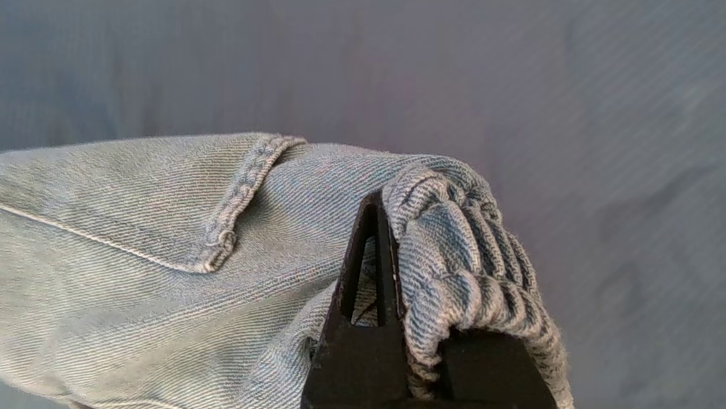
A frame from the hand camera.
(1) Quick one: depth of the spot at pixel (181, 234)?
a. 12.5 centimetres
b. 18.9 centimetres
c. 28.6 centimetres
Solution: b
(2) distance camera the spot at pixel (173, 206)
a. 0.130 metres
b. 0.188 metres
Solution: b
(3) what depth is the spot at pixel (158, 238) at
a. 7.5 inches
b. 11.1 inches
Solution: a
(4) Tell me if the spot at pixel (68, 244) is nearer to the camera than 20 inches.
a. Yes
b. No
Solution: a
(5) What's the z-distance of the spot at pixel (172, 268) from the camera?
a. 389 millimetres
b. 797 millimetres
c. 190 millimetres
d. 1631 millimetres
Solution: c
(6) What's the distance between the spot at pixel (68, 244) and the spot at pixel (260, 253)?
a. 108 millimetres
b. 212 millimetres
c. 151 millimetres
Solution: a
